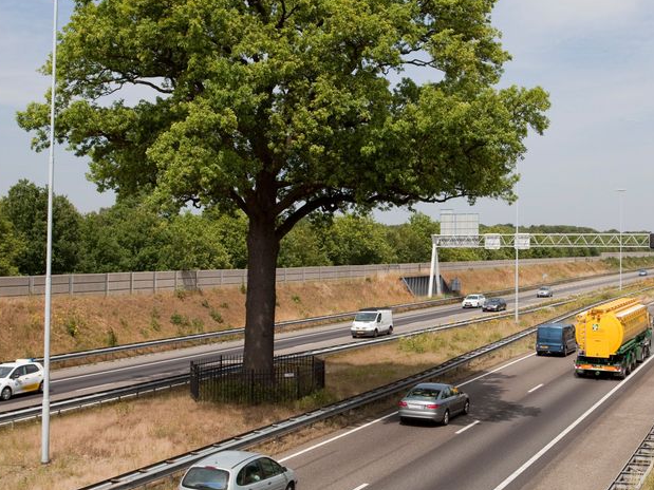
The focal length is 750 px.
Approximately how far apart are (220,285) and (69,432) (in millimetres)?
43531

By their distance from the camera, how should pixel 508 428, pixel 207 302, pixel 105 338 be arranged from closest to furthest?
pixel 508 428 < pixel 105 338 < pixel 207 302

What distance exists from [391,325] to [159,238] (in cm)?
3104

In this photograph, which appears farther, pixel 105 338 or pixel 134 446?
pixel 105 338

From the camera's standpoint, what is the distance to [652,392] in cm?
3366

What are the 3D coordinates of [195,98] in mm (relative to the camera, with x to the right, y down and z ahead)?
(-4197, -4739, 24667)

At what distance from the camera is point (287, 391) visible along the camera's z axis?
98.2 feet

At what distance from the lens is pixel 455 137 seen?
2445 cm

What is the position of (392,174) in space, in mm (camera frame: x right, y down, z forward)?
(2203, -2360, 25017)

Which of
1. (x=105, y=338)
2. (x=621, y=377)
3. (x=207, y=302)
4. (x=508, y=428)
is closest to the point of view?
(x=508, y=428)

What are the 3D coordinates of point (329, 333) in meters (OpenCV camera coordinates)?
(0.23, 7.07, 60.83)

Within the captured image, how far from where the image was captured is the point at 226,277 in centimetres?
6981

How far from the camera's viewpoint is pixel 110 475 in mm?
20482

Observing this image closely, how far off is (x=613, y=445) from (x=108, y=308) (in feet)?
133

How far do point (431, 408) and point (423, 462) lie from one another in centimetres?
453

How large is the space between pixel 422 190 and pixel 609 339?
1610cm

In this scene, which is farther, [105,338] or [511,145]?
[105,338]

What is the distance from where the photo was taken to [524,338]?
51237 mm

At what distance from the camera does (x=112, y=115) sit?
26.9 meters

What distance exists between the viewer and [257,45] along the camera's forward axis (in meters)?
24.0

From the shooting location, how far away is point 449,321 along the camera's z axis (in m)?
66.2

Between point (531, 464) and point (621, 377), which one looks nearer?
point (531, 464)

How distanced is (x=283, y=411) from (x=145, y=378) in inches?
537
